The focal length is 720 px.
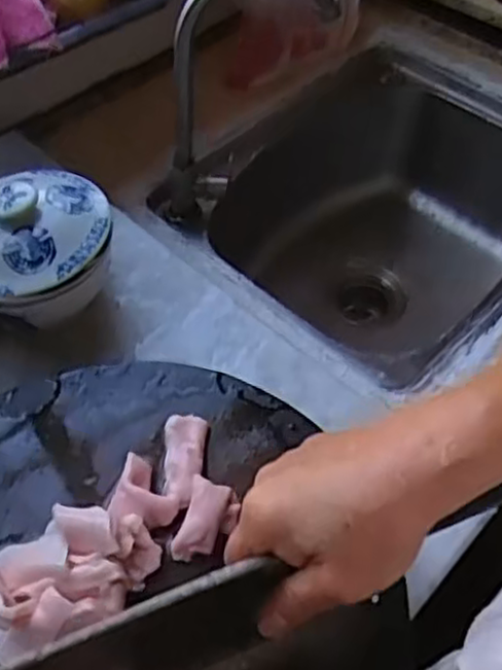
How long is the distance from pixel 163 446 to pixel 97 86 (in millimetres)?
563

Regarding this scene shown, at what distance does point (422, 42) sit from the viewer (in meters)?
0.954

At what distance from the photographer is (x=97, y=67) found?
850 millimetres

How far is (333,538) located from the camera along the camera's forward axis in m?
0.312

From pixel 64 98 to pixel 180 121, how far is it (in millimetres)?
248

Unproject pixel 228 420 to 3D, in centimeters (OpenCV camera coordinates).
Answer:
(-1.6, 5.9, 51.0)

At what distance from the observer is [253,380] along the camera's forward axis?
0.575 m

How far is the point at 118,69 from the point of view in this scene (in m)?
0.862

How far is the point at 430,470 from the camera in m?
0.311

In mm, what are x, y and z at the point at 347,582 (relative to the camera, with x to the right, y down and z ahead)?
(40, 102, 312)

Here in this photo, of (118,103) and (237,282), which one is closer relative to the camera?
(237,282)

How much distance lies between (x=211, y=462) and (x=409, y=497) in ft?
0.675

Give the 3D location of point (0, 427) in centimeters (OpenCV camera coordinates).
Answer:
(-17.3, 6.3, 50.3)

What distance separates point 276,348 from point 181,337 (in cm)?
8.1

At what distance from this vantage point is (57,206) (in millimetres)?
557

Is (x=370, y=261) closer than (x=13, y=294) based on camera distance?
No

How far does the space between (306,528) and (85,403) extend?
245mm

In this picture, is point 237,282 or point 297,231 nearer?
point 237,282

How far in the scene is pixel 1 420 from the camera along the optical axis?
507 millimetres

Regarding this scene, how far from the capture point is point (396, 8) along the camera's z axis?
3.086ft

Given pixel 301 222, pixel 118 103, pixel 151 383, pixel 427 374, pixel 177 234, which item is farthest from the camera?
pixel 301 222

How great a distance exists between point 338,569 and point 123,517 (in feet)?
0.594

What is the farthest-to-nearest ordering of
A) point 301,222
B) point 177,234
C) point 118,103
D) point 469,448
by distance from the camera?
point 301,222 → point 118,103 → point 177,234 → point 469,448
